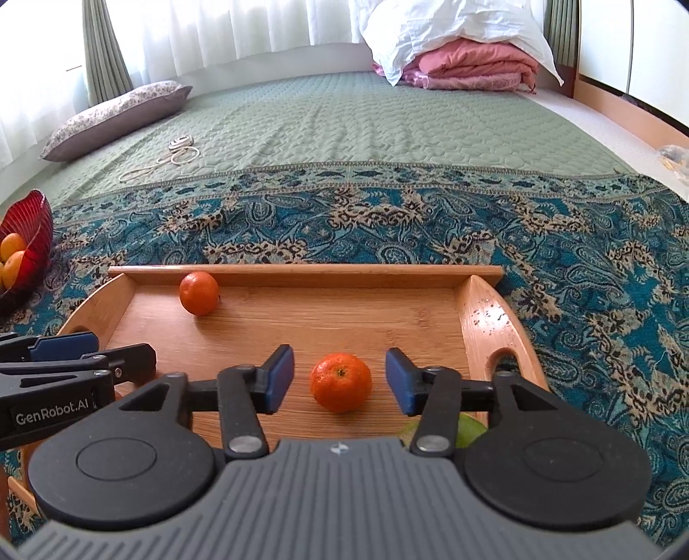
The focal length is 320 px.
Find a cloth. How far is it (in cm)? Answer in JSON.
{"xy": [388, 224], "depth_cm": 33.2}
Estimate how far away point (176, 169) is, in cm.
51.3
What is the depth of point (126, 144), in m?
0.815
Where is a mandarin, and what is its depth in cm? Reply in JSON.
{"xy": [341, 382], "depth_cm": 17.3}
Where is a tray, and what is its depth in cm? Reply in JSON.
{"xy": [482, 319], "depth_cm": 21.1}
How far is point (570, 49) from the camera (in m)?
0.885
